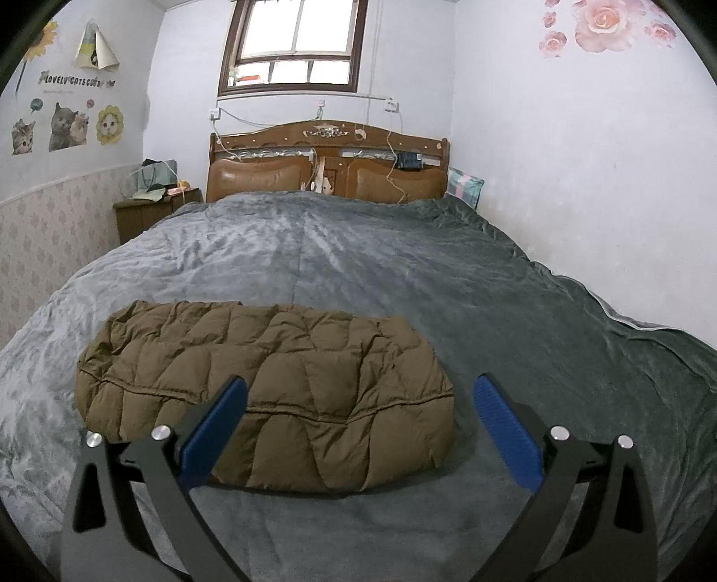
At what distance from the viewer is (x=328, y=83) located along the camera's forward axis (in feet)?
5.285

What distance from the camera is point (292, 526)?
209 millimetres

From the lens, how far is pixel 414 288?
2.455ft

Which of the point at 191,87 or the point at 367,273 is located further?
the point at 191,87

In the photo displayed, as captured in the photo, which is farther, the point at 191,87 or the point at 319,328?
the point at 191,87

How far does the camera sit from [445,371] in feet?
1.479

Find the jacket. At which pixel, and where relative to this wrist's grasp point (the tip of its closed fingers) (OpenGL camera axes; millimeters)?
[264, 394], offset (-102, -69, -143)

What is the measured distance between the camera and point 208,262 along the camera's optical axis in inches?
31.23

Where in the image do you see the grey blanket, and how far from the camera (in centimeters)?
[336,250], 97.4 centimeters

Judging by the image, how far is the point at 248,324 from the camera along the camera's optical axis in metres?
0.367

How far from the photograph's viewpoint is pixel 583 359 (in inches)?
18.46

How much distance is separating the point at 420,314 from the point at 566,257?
2.425ft

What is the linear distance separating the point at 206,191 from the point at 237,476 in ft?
7.199

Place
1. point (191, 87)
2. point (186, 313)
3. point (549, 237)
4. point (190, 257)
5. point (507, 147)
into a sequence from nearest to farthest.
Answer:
point (186, 313), point (190, 257), point (549, 237), point (507, 147), point (191, 87)

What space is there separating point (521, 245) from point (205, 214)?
1653 mm

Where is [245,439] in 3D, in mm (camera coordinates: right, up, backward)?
(-116, -148, -241)

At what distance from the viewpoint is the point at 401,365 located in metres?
0.337

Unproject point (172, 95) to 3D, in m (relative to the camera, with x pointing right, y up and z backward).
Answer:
(-1.516, 1.641, -1.413)

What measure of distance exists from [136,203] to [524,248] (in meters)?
2.430
